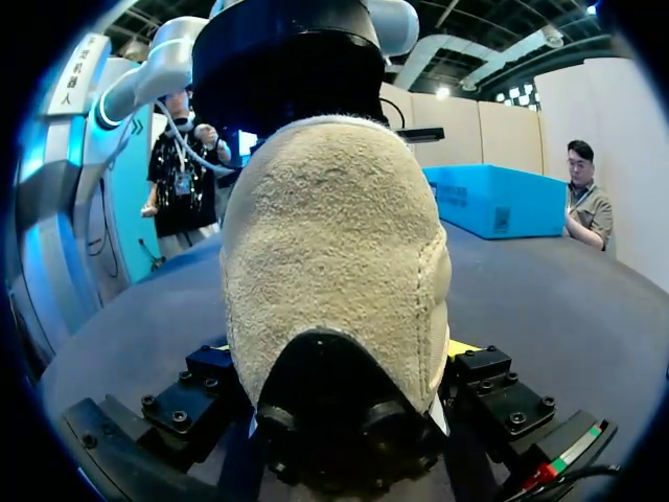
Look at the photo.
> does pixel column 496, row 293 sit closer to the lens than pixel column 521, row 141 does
Yes
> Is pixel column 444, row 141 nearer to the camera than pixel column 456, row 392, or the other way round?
Pixel column 456, row 392
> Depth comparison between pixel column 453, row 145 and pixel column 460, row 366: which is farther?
Pixel column 453, row 145
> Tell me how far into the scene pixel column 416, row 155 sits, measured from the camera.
6.9 ft
